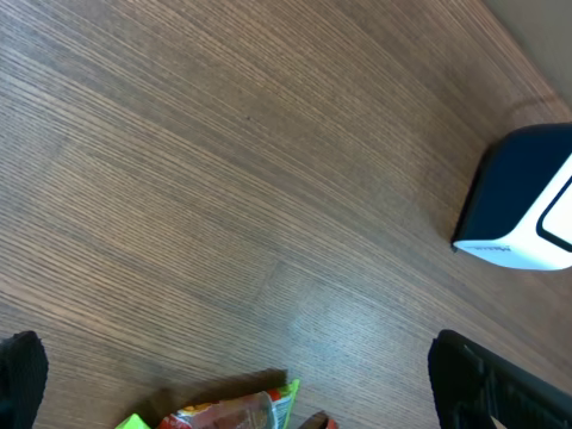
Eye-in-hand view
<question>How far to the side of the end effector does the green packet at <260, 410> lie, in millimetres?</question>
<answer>15 to the right</answer>
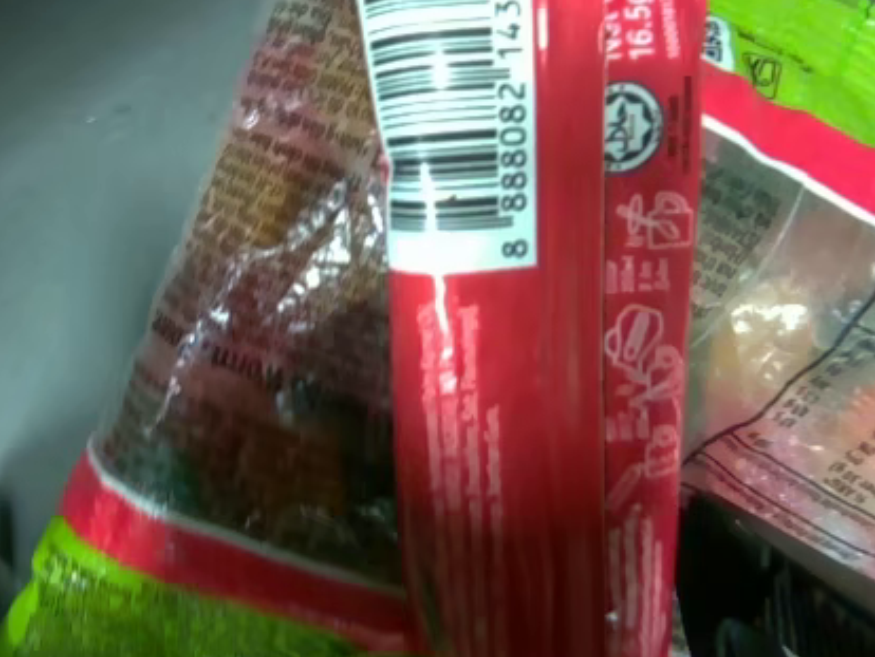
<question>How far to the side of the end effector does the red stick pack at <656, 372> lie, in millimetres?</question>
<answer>34 to the right</answer>
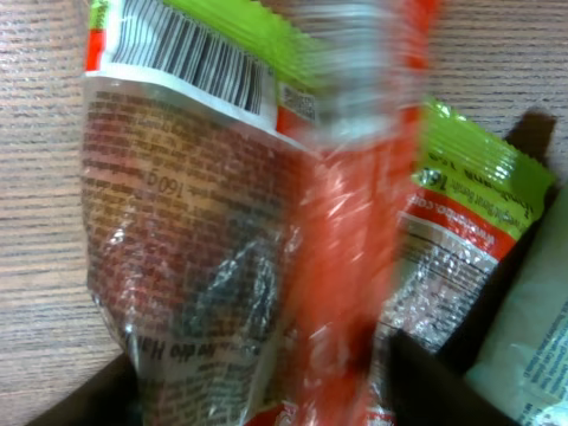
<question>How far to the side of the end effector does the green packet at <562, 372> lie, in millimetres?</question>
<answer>88 to the right</answer>
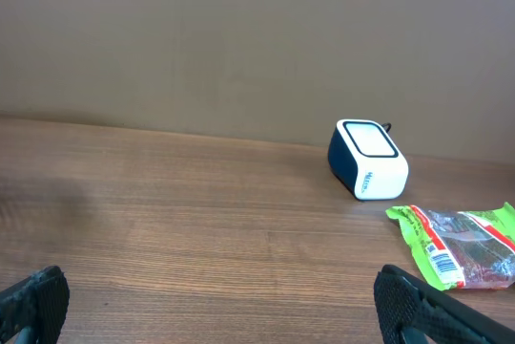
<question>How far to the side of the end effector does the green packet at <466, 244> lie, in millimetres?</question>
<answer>279 to the right</answer>
